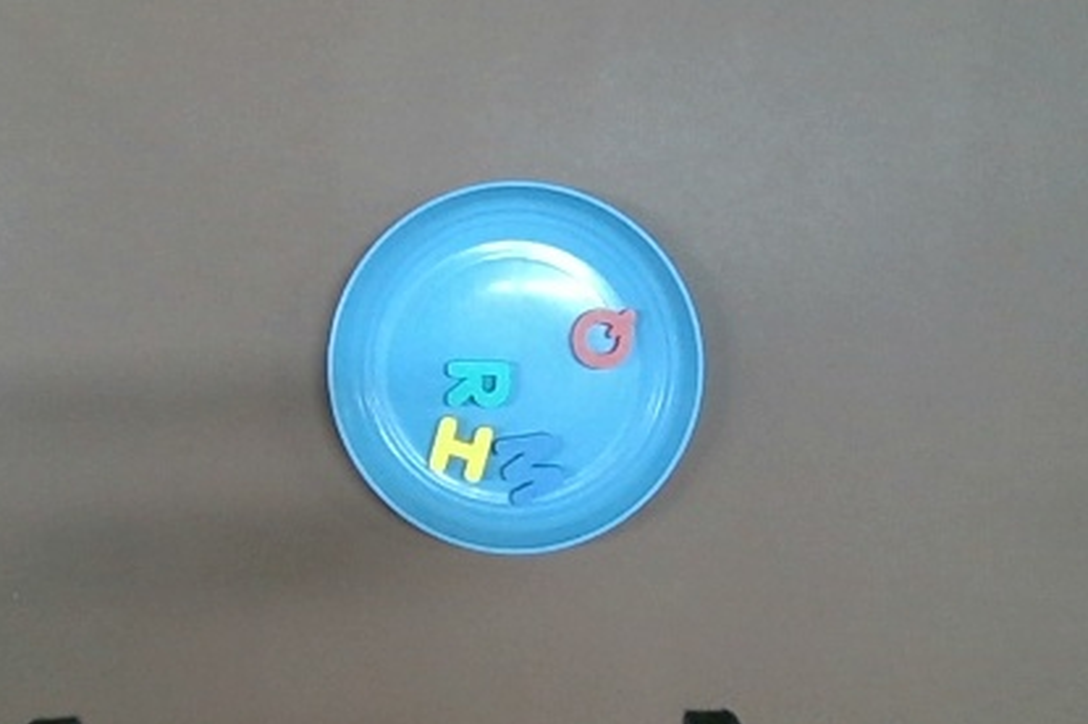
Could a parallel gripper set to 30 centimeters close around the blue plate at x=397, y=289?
Yes
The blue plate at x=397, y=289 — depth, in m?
Roughly 0.546 meters
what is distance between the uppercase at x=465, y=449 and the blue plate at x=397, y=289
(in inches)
Roughly 3.7 inches
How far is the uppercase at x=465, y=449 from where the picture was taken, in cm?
Roughly 55.4 centimeters
